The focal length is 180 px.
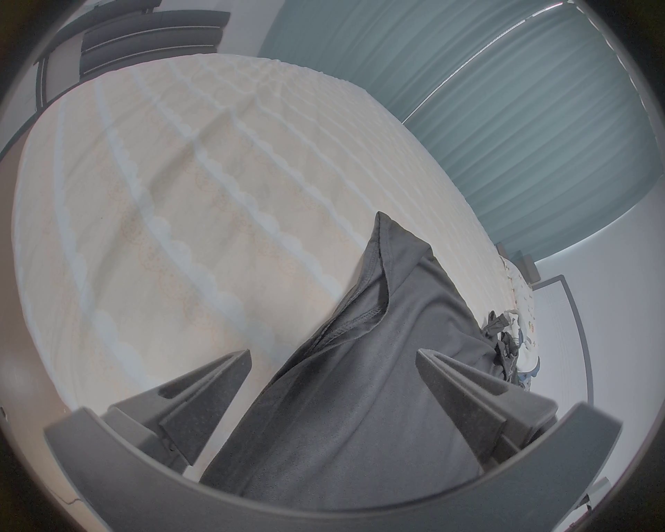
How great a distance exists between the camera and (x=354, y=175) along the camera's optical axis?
0.883 ft

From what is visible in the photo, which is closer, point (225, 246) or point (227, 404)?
point (227, 404)

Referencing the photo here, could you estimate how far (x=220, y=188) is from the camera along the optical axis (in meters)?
0.142

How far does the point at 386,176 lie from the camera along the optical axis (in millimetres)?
335

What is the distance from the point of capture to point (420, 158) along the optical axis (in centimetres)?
62.9

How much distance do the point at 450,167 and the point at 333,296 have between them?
1.538 m

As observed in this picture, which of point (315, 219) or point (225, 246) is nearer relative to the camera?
point (225, 246)

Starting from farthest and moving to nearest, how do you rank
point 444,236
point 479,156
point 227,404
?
1. point 479,156
2. point 444,236
3. point 227,404

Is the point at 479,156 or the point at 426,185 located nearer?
the point at 426,185

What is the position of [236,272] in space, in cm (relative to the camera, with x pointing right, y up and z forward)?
(-7.2, -0.5, 12.6)

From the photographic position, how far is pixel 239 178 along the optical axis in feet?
0.514

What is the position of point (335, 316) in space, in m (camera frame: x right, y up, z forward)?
(0.003, -0.041, 0.143)

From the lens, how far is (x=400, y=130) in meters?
0.697

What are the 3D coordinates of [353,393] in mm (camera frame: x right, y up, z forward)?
(18, -107, 129)

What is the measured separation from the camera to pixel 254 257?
0.454 ft

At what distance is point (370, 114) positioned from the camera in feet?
1.756

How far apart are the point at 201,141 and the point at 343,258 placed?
8.01 inches

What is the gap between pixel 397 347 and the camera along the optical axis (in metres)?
0.172

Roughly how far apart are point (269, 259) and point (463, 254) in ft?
1.637

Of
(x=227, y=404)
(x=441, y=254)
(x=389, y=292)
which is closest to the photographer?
(x=227, y=404)

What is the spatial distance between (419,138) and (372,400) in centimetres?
158.8

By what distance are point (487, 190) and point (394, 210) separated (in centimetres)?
143.5

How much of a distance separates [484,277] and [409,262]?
49.1cm
